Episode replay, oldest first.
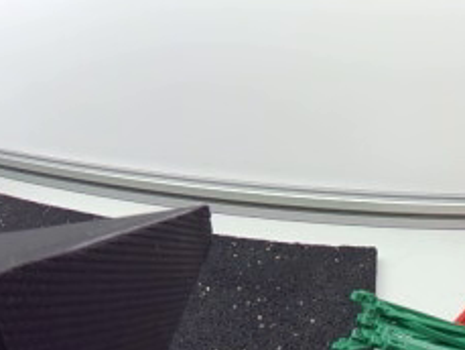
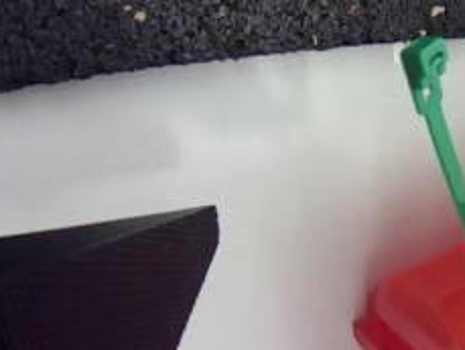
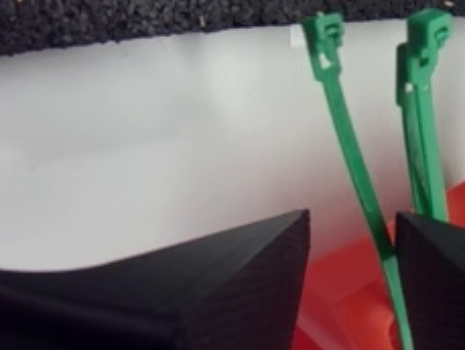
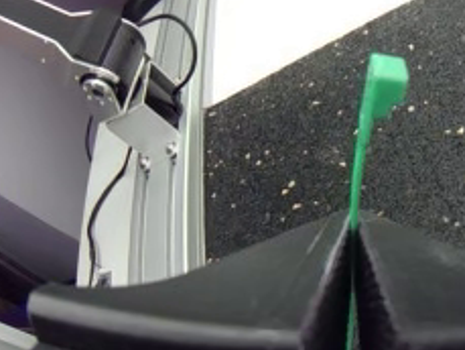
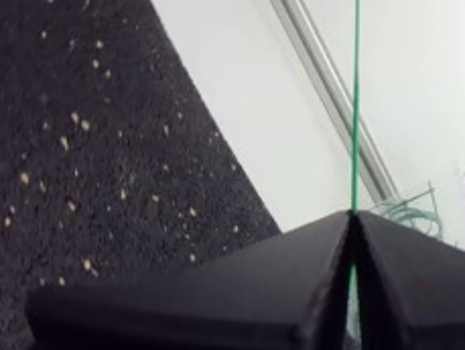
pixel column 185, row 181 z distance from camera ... 34.9 cm
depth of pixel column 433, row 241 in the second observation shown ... 18.5 cm
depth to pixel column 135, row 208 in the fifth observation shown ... 29.5 cm
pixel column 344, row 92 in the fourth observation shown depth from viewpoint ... 39.6 cm
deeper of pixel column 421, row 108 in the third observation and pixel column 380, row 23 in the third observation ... Pixel column 380, row 23 in the third observation
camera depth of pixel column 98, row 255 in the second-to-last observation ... 54.3 cm
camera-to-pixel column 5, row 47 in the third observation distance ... 10.6 cm
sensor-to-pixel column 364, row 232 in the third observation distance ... 19.7 cm
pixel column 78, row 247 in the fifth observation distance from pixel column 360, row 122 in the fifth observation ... 59.1 cm
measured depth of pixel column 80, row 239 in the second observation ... 6.9 cm
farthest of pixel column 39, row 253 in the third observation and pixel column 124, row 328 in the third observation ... Pixel column 39, row 253 in the third observation
